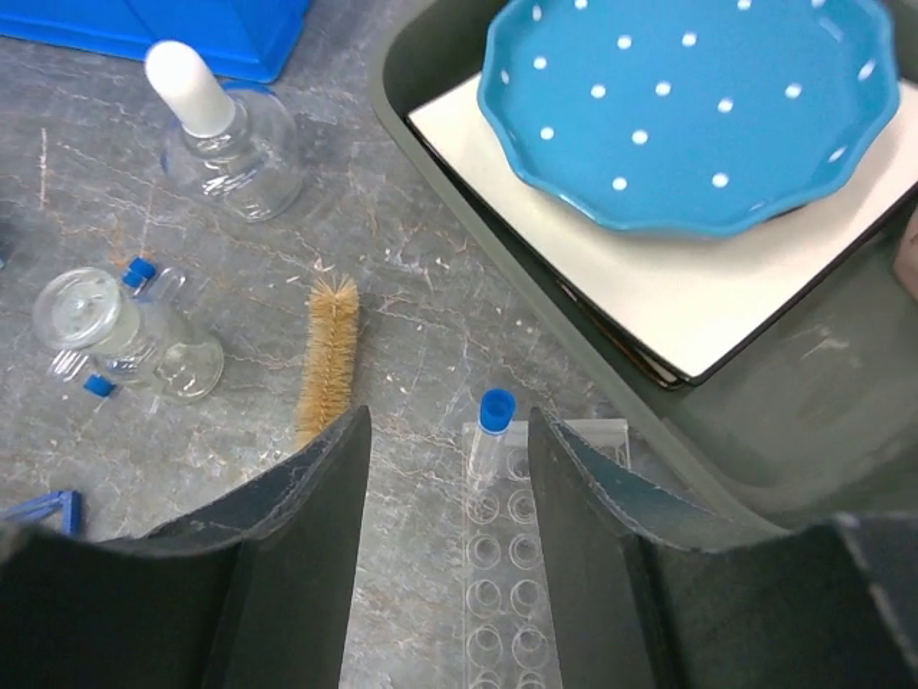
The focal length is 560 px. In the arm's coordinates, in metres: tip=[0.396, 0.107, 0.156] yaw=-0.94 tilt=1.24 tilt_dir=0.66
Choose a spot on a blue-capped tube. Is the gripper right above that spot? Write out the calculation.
Blue-capped tube: pixel (495, 431)
Where the gripper would land: (474, 490)
Gap right in the picture: about 0.012 m
Gap up in the picture: about 0.012 m
Picture right, in the arm's axes = (cos(yaw), sin(yaw)) = (cos(-0.94), sin(-0.94)) = (0.590, -0.808)
Picture up, in the arm's axes = (-sin(yaw), cos(yaw)) = (0.808, 0.590)
Move = gap right * picture right + gap up * picture up = 0.012 * (0.590, -0.808) + 0.012 * (0.808, 0.590) = (0.017, -0.003) m
Goal = tip + move = (0.396, 0.107) + (0.017, -0.003) = (0.413, 0.104) m
Distance to move = sqrt(0.017^2 + (-0.003)^2) = 0.017 m
Lined up (within 0.02 m)? 0.017 < 0.02, so yes
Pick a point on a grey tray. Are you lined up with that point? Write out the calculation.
Grey tray: pixel (495, 250)
Where the gripper would land: (474, 490)
Gap right in the picture: about 0.015 m
Gap up in the picture: about 0.099 m
Picture right, in the arm's axes = (cos(yaw), sin(yaw)) = (cos(-0.94), sin(-0.94)) = (0.590, -0.808)
Picture up, in the arm's axes = (-sin(yaw), cos(yaw)) = (0.808, 0.590)
Move = gap right * picture right + gap up * picture up = 0.015 * (0.590, -0.808) + 0.099 * (0.808, 0.590) = (0.089, 0.046) m
Goal = tip + move = (0.396, 0.107) + (0.089, 0.046) = (0.485, 0.153) m
Distance to move = sqrt(0.089^2 + 0.046^2) = 0.100 m
Lined up (within 0.02 m)? 0.100 >= 0.02, so no
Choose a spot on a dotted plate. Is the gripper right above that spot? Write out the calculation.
Dotted plate: pixel (689, 101)
Where the gripper would land: (474, 490)
Gap right in the picture: about 0.117 m
Gap up in the picture: about 0.184 m
Picture right, in the arm's axes = (cos(yaw), sin(yaw)) = (cos(-0.94), sin(-0.94)) = (0.590, -0.808)
Picture up, in the arm's axes = (-sin(yaw), cos(yaw)) = (0.808, 0.590)
Move = gap right * picture right + gap up * picture up = 0.117 * (0.590, -0.808) + 0.184 * (0.808, 0.590) = (0.218, 0.014) m
Goal = tip + move = (0.396, 0.107) + (0.218, 0.014) = (0.614, 0.121) m
Distance to move = sqrt(0.218^2 + 0.014^2) = 0.218 m
Lined up (within 0.02 m)? 0.218 >= 0.02, so no
